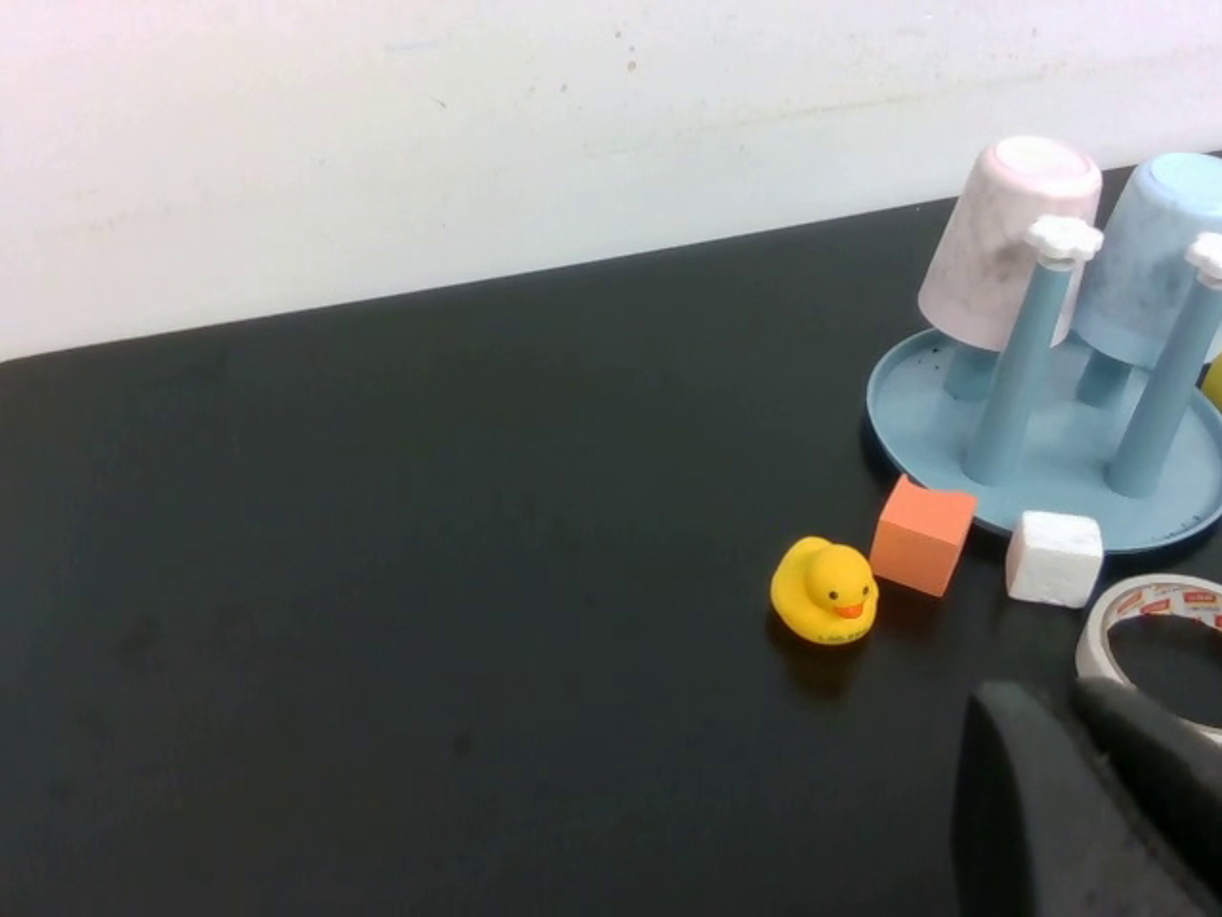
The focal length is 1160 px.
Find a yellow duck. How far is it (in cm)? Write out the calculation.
Pixel: (825, 591)
Edge pixels: (772, 590), (877, 590)
Apparent size = 877 - 772 = 105 px
Actual size: about 4.6 cm
Distance from the camera = focal length * actual size / apparent size = 1160 * 4.6 / 105 = 50.8 cm
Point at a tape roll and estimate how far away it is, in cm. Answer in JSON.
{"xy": [1165, 593], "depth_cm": 55.0}
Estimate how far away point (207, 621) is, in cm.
51.2
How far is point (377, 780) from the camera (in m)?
0.454
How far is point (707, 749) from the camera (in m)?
0.474
